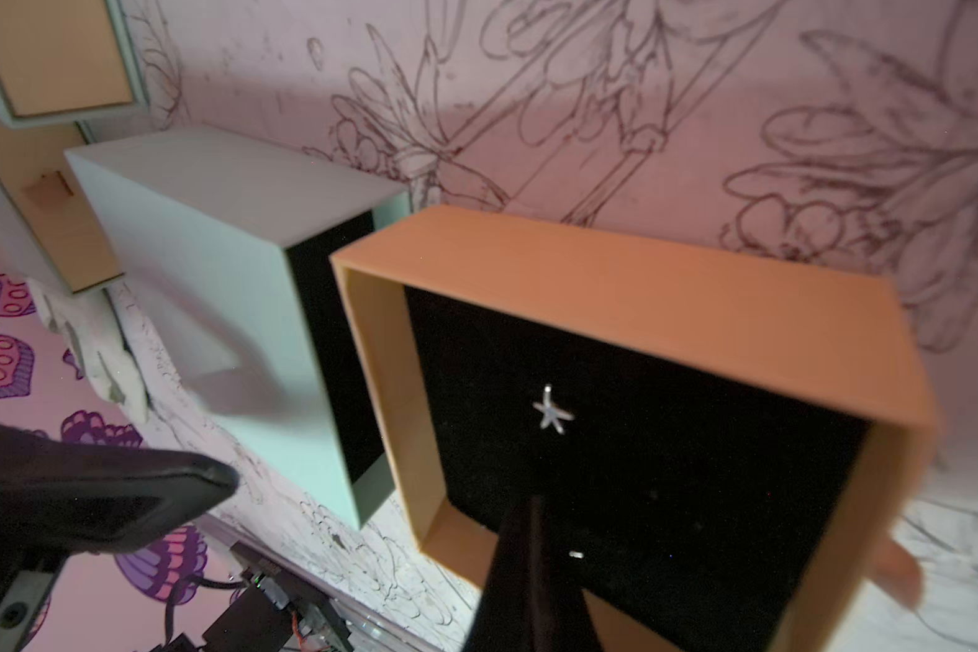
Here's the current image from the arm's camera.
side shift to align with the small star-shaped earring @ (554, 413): right 4 mm
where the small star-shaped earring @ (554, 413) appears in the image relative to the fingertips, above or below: above
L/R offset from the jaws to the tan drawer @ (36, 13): left 144 mm
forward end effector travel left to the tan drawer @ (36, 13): 77 mm
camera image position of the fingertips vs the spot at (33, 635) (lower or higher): higher
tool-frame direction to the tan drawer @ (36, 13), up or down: up
